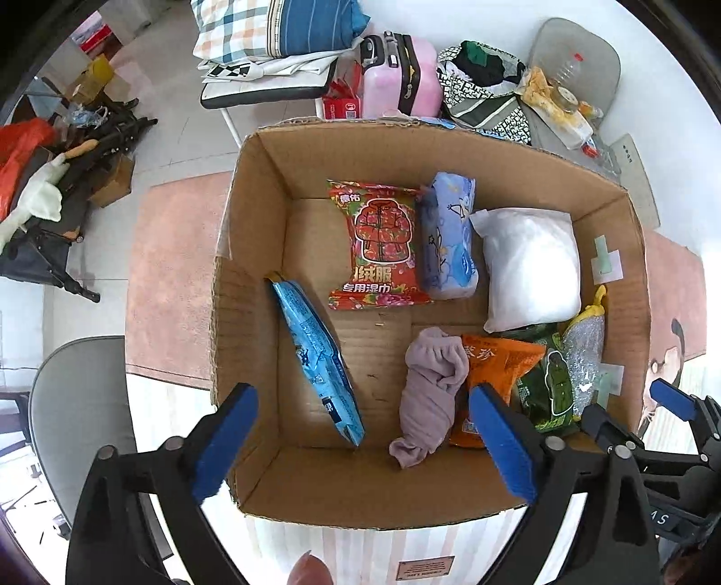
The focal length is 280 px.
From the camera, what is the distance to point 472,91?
1.992ft

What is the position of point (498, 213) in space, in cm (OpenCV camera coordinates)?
(12.5, -8.3, 22.2)

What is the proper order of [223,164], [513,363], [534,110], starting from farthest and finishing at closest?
[223,164]
[534,110]
[513,363]

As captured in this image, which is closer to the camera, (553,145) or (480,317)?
(480,317)

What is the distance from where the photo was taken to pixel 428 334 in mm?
211

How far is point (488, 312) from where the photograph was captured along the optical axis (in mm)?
232

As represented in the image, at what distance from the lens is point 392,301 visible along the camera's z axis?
0.737 ft

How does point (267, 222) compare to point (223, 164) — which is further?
point (223, 164)

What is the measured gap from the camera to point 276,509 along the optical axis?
140mm

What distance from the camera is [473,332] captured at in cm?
25.4

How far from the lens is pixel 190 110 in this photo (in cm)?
107.4

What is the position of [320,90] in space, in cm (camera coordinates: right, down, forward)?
(-12.4, -63.3, 62.8)

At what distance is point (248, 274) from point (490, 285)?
0.202 metres

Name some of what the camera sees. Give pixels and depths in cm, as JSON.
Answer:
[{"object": "long blue pack", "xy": [315, 355], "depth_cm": 22.9}, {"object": "white pillow", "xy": [532, 266], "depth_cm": 20.0}, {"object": "blue tissue pack", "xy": [448, 236], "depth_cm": 19.5}, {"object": "open cardboard box", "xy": [315, 485], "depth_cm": 17.4}, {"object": "green pack", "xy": [552, 386], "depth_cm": 19.6}, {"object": "patterned bag", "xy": [482, 85], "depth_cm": 60.9}]

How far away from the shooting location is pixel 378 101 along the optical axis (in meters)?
0.650

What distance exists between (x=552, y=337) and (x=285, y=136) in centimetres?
29.3

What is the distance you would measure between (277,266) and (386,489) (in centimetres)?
20.7

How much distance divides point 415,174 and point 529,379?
0.206 meters
